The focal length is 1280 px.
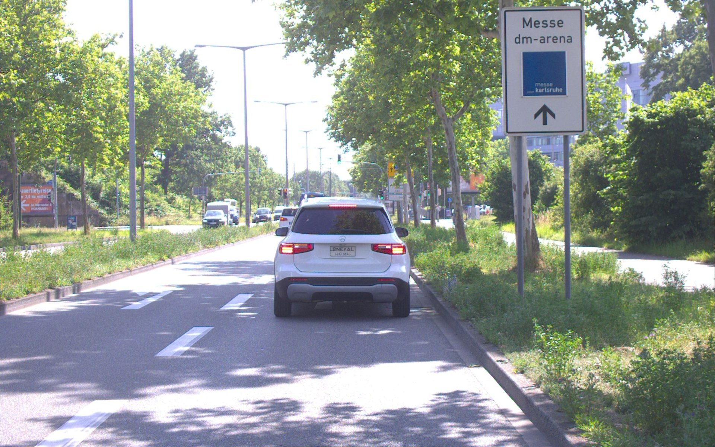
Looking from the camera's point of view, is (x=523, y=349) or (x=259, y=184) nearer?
(x=523, y=349)

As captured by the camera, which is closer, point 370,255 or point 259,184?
point 370,255

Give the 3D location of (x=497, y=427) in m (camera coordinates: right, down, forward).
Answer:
(0.96, 1.41, 8.66)

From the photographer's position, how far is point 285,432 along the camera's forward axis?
846cm

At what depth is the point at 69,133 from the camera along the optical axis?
59428mm

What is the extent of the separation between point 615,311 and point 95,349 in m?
5.51

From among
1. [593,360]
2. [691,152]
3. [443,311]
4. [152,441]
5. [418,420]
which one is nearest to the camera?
[152,441]

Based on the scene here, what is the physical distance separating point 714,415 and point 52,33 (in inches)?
1962

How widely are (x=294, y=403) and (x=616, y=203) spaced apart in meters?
42.3

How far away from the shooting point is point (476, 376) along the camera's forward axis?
11.4 m

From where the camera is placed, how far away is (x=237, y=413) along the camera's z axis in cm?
921

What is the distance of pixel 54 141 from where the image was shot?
59.4m

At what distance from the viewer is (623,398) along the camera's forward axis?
908 centimetres

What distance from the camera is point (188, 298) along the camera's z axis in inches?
817

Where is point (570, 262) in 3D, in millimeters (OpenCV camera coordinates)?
(4499, 911, 26659)

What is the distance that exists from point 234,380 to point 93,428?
2.53m

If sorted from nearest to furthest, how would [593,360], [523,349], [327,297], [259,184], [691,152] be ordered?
[593,360] < [523,349] < [327,297] < [691,152] < [259,184]

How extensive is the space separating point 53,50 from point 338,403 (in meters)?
45.6

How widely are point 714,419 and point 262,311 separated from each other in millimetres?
12136

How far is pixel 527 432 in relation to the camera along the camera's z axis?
8454 millimetres

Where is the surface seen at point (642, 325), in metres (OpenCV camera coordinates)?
(3.10, 1.14, 13.75)

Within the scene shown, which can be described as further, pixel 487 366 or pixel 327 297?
pixel 327 297

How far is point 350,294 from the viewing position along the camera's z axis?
16110 millimetres
